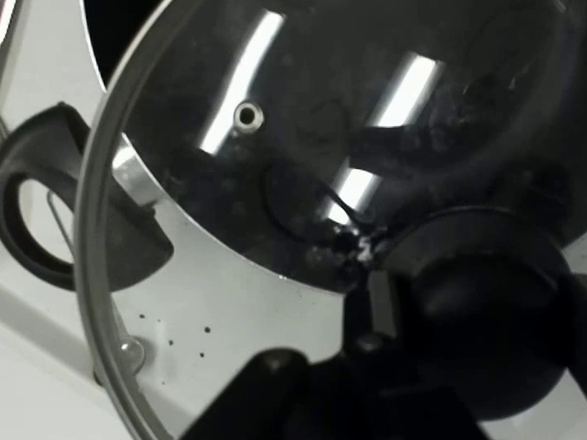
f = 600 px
### how far apart the spot at pixel 298,253 and the spot at pixel 549,148
[1] 9.6 cm
[2] 6.6 cm
[1] 9.6 cm

### In this picture, how far from the camera is the spot at pixel 298,253?
[1] 22.0 cm
[2] 9.5 cm
[3] 6.3 cm
[4] 14.5 cm
[1] 22.0 cm

### Check whether the spot at pixel 507,80 lies at a greater depth than the spot at pixel 504,405.
[1] No
[2] Yes
[2] Yes

### Estimate how far from the lens the spot at pixel 277,139 is.
[1] 33.8 cm
[2] 54.3 cm
[3] 21.1 cm
[4] 87.1 cm
[3] 21.1 cm

### What is the depth value of the spot at pixel 549,148?
[1] 35.5 cm
[2] 11.2 cm
[3] 19.9 cm
[3] 19.9 cm

### the depth at the spot at pixel 171,158?
[1] 21.8 cm
[2] 10.6 cm
[3] 5.2 cm
[1] 21.8 cm

### how far apart the spot at pixel 171,158 and the spot at pixel 507,80
[1] 24.9 cm
[2] 11.8 cm
[3] 5.6 cm
[4] 52.7 cm
[2] 11.8 cm

